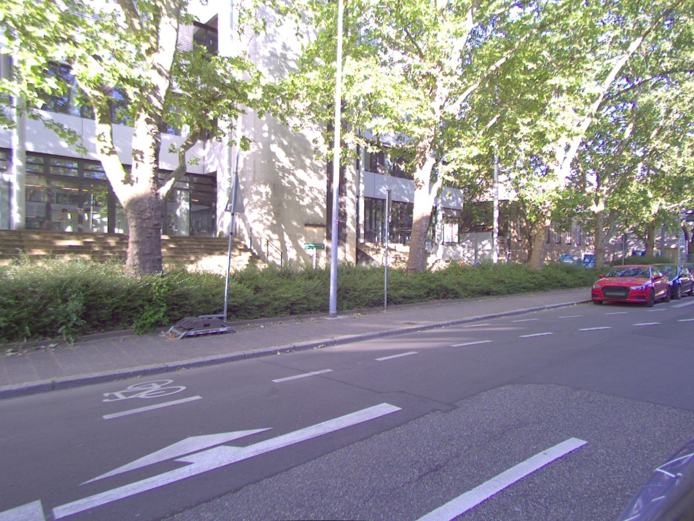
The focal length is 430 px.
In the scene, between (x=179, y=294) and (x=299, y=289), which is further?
(x=299, y=289)

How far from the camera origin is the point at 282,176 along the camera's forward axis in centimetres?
1927

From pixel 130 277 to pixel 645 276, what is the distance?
1645cm

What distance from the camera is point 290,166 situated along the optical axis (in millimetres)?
19552

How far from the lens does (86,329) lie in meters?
7.12

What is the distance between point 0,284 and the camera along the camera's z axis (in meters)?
6.69

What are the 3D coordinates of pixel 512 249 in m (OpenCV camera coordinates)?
(18.43, -1.18, 49.24)

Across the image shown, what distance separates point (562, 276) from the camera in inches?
795

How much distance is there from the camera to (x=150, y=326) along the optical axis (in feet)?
25.4

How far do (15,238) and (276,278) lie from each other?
867 cm

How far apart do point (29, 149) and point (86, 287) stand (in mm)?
13569

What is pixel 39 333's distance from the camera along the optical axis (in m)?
6.70

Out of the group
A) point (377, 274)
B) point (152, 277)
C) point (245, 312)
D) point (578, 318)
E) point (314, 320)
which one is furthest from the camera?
point (377, 274)

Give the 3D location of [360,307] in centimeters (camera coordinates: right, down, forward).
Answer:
(35, 118, 1144)

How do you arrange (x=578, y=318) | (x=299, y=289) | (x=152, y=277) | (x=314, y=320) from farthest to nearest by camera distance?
(x=578, y=318), (x=299, y=289), (x=314, y=320), (x=152, y=277)

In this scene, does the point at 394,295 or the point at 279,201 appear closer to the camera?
the point at 394,295

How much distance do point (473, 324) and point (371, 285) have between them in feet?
9.71

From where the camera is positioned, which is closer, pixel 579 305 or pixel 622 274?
pixel 579 305

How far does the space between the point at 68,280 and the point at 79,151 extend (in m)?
4.92

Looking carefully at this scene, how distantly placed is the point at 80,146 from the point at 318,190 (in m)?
11.6

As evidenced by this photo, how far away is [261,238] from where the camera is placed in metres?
18.9

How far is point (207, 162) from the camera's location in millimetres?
21435

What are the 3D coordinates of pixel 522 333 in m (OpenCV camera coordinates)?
(3.57, 1.43, 9.01)
